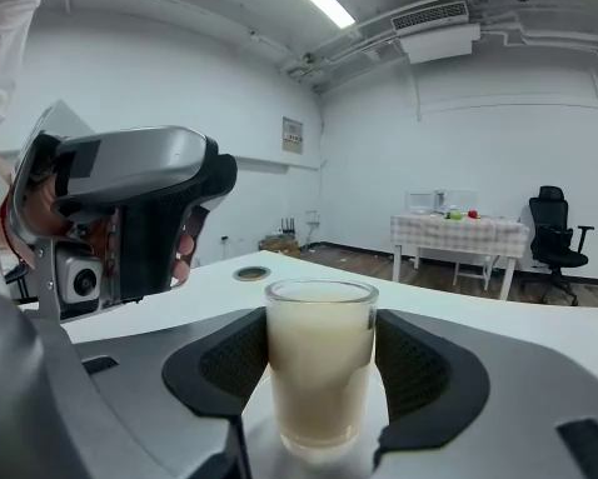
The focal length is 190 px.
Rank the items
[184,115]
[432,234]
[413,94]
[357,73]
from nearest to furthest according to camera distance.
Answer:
[432,234] < [184,115] < [413,94] < [357,73]

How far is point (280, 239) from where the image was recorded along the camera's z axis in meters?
2.835

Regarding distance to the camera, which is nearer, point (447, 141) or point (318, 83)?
point (447, 141)

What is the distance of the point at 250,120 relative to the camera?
2283 millimetres

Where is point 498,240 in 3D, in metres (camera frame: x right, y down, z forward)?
(1.305, 0.053, 0.858)

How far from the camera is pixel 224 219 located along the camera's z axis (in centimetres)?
239.8

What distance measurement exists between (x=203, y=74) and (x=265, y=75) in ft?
3.244

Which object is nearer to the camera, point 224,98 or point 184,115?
point 184,115

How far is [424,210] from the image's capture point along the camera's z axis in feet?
5.982

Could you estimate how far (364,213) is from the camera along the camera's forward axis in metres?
2.934

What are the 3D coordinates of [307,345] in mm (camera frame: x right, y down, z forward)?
(3, 49, 83)

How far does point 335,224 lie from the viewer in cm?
342.0

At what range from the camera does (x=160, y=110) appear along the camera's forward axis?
1531 millimetres

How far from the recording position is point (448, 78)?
1495 millimetres

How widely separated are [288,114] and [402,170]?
2009 millimetres

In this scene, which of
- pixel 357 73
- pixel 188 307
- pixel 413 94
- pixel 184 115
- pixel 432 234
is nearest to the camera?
pixel 188 307

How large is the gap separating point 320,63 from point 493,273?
12.562 ft

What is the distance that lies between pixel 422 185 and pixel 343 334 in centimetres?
277.6

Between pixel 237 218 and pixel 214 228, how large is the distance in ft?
1.096

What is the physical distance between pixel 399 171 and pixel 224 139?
243.4 centimetres

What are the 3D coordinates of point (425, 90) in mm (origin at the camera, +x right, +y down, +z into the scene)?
(1725, -2039, 1771)

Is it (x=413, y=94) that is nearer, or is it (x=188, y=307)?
(x=188, y=307)

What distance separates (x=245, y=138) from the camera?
2302mm
